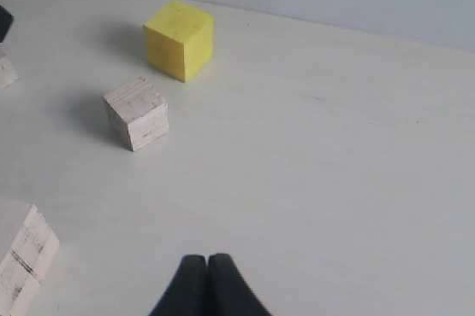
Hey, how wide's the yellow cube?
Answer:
approximately 3.6 in
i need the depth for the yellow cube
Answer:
approximately 19.2 in
